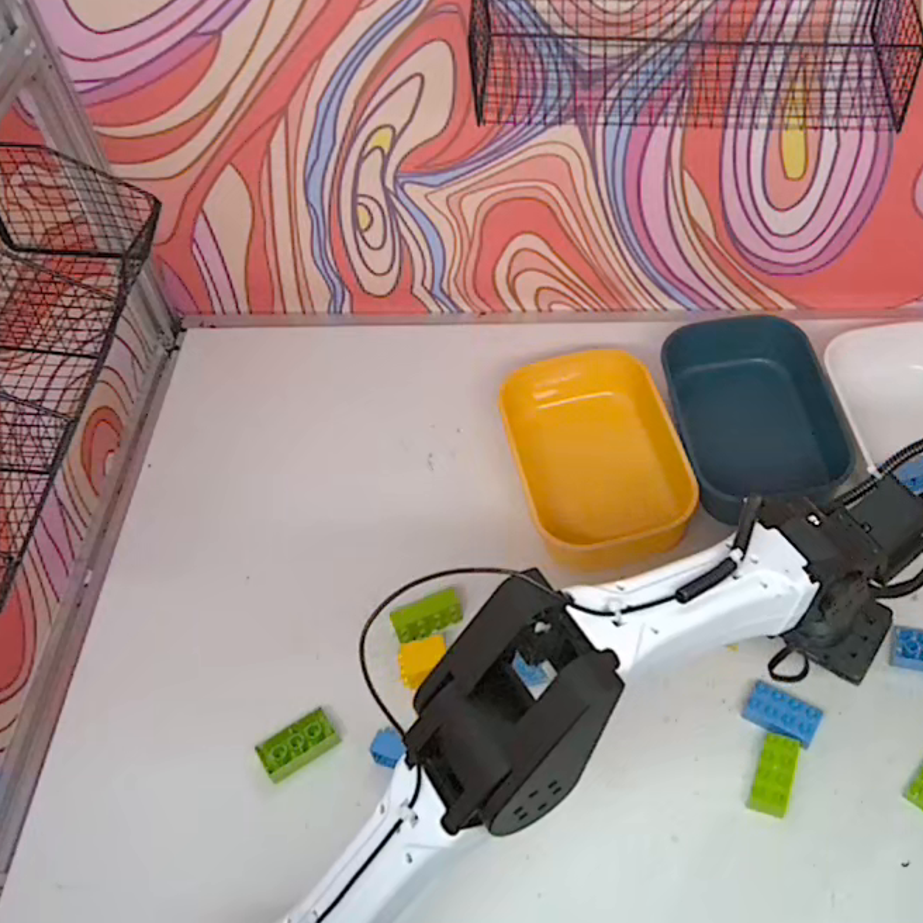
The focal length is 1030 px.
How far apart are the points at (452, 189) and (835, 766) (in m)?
0.719
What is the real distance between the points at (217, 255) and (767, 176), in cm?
64.6
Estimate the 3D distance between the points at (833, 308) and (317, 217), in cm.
62.9
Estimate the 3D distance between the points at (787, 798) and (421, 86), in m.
0.770
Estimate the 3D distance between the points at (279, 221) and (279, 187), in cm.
4.6
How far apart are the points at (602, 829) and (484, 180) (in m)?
0.686
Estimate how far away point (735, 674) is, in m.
0.950
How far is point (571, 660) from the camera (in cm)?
55.2
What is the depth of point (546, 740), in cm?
54.6
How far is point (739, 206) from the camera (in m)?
1.179
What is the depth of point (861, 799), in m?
0.869
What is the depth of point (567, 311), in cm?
128.3
